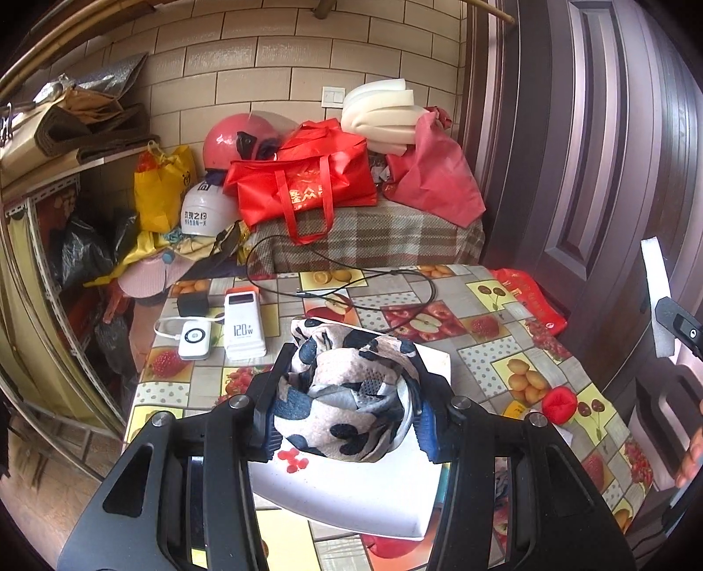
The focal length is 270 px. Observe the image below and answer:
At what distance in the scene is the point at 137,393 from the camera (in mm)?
316

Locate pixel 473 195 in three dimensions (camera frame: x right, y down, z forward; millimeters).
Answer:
(373, -271, 706)

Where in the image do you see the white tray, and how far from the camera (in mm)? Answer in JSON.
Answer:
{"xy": [352, 496], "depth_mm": 249}

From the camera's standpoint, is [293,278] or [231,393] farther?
[293,278]

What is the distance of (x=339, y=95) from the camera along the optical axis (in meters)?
0.794

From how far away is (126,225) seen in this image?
2.007ft

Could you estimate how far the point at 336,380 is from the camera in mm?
87

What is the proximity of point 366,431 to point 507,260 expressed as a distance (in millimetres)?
1016

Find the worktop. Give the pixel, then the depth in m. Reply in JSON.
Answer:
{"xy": [492, 352], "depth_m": 0.471}

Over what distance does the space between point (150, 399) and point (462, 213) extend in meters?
0.858

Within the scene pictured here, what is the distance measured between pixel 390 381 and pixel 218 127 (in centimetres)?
83.3

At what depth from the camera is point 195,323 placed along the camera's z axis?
1.487ft

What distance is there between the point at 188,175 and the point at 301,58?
56.6 centimetres

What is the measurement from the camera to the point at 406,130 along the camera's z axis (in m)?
0.685

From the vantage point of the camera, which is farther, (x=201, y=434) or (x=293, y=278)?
(x=293, y=278)

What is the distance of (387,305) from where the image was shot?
580 mm

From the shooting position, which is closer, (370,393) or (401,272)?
(370,393)

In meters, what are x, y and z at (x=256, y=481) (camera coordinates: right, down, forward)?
(-0.110, 0.233, 0.251)

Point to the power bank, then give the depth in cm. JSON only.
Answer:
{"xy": [244, 325], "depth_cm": 43.5}

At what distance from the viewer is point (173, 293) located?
530mm
